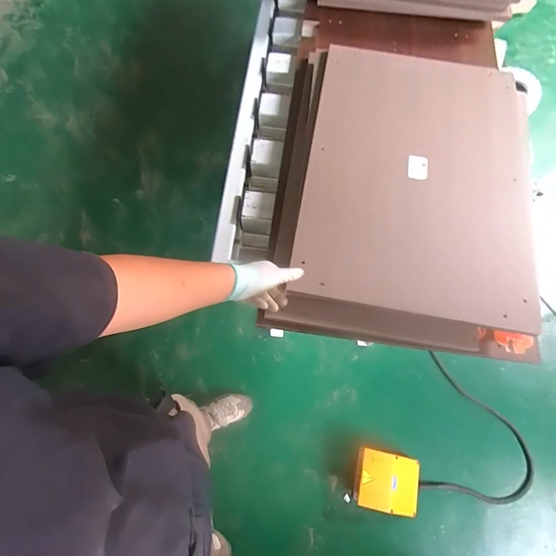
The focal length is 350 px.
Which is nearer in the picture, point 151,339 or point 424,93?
point 424,93

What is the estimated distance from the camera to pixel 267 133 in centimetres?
94.9

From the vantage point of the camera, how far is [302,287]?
2.218 ft

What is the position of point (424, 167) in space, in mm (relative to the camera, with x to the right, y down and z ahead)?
(328, -248, 792)

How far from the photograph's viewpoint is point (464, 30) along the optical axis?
1105 mm

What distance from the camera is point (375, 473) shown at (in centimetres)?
121.5

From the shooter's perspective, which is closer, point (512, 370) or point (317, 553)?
point (317, 553)

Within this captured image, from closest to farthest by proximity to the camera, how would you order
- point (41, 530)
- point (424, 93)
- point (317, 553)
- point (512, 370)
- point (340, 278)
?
point (41, 530) → point (340, 278) → point (424, 93) → point (317, 553) → point (512, 370)

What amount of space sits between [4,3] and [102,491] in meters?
2.783

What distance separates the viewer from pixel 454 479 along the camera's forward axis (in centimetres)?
130.8

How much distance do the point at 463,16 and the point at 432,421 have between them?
1407 millimetres

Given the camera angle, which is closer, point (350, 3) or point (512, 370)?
point (350, 3)

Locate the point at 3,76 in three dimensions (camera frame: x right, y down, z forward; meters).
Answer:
(-1.472, -1.080, 1.897)

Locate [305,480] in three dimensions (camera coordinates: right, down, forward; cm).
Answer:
(10.1, 75.9, 132.4)

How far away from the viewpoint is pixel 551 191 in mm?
1719

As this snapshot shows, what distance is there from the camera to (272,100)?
3.249 ft

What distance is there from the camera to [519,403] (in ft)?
4.650

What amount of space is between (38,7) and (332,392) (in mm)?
2618

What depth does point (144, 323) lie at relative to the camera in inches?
18.01

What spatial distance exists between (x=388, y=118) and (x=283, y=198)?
1.022 feet

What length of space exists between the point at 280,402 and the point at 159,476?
111.3 centimetres

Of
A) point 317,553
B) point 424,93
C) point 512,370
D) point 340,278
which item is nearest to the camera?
point 340,278

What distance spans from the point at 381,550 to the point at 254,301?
1.119 meters
